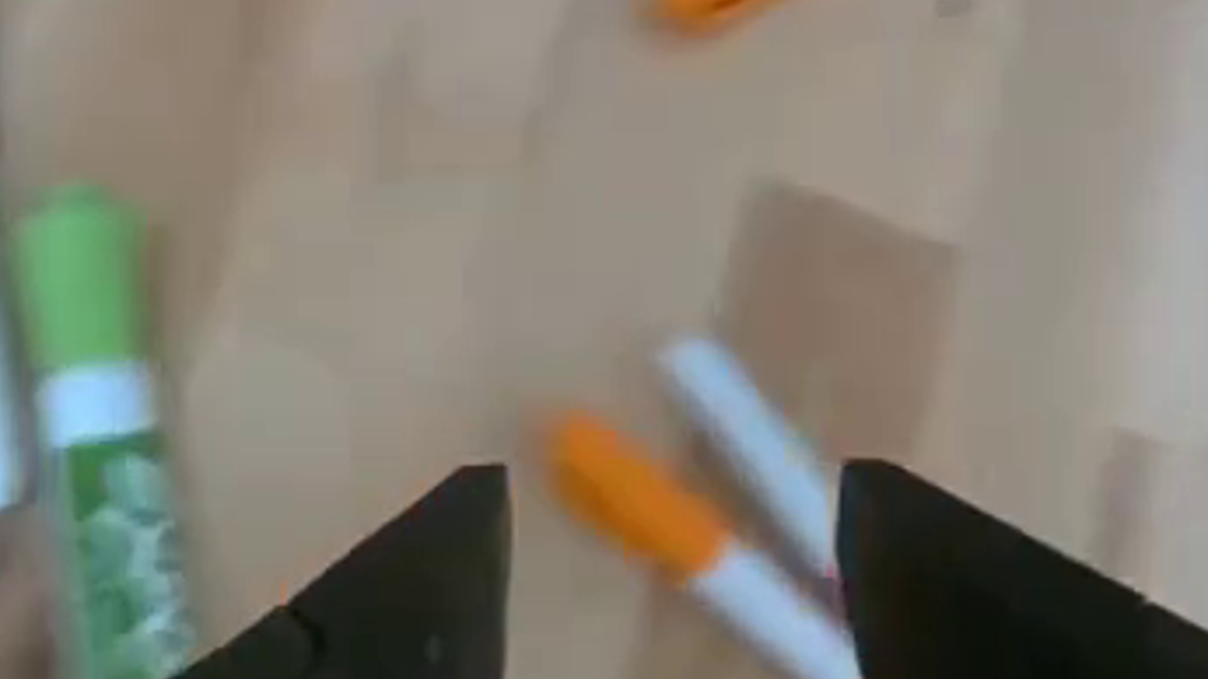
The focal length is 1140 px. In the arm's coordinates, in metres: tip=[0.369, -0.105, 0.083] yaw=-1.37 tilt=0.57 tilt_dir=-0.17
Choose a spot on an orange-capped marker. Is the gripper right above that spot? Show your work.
Orange-capped marker: pixel (660, 516)
Spot straight below the gripper: (523, 521)
Error right in the picture ~ 0.023 m
Error up in the picture ~ 0.001 m
Picture right, in the arm's axes = (cos(yaw), sin(yaw)) = (cos(-1.37), sin(-1.37)) = (0.199, -0.980)
Picture up, in the arm's axes = (-sin(yaw), cos(yaw)) = (0.980, 0.199)
Move = error right * picture right + error up * picture up = 0.023 * (0.199, -0.980) + 0.001 * (0.980, 0.199) = (0.006, -0.022) m
Target = tip + move = (0.369, -0.105) + (0.006, -0.022) = (0.375, -0.127) m
Length of the move = sqrt(0.006**2 + (-0.022)**2) = 0.023 m
Lined up (within 0.02 m)? 0.023 >= 0.02, so no
